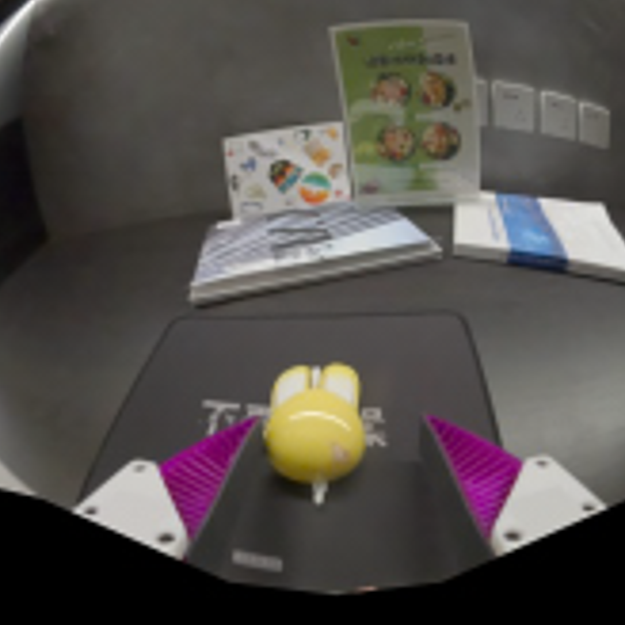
- Give a pixel on a dark mouse mat, and its distance along the optical axis in millimetres. (Use 'not visible' if it's out of view.)
- (x=409, y=379), 246 millimetres
- Quick one: depth of the blue-and-white booklet @ (x=550, y=234)? (Use 'not visible' if it's out of view.)
- Roughly 365 millimetres.
- In terms of depth, which comes first from the camera: the point at (x=238, y=51) or the point at (x=539, y=367)?
- The point at (x=539, y=367).
- Find the yellow mouse. Give the pixel, then the depth in millimetres. (Use 'not visible' if it's out of view.)
- (x=318, y=428), 168 millimetres
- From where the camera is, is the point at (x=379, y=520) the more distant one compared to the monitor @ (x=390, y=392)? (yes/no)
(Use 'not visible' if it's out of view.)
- not visible
